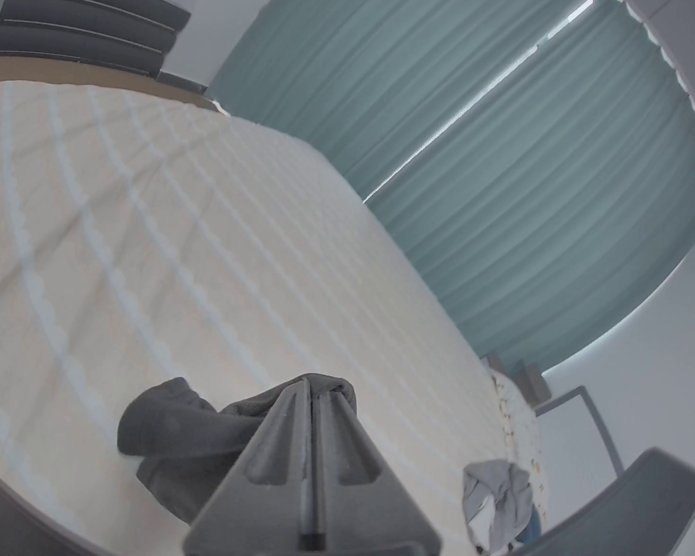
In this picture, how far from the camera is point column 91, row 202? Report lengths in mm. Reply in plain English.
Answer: Roughly 177 mm.
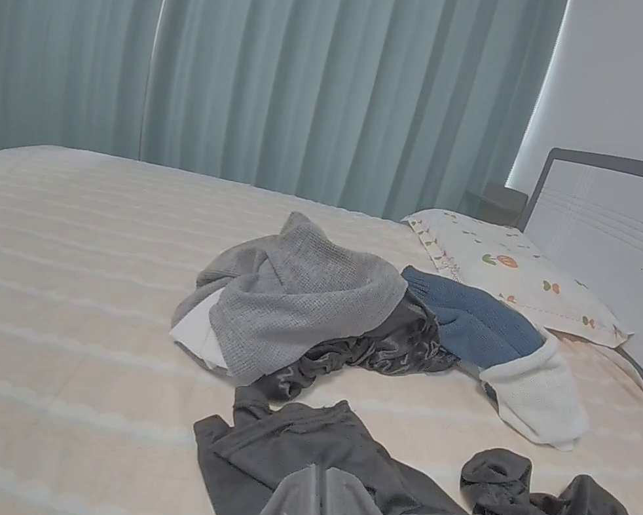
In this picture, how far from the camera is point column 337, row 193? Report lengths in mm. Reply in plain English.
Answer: Roughly 1540 mm.
